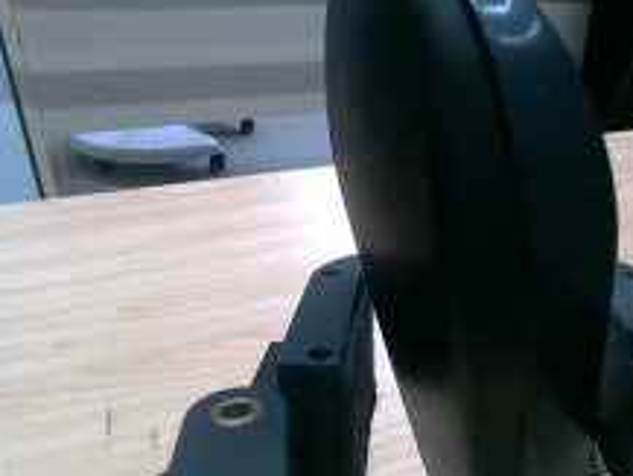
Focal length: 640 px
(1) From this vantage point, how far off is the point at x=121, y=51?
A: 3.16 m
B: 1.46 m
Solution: B
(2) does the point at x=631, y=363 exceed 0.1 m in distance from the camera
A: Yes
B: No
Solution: B
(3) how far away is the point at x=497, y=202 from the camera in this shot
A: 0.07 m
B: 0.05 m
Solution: A
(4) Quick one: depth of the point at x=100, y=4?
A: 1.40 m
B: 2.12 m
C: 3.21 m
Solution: A
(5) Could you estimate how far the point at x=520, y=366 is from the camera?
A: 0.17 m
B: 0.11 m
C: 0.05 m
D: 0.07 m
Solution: D
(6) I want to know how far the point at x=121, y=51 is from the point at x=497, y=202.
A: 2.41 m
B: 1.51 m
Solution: B
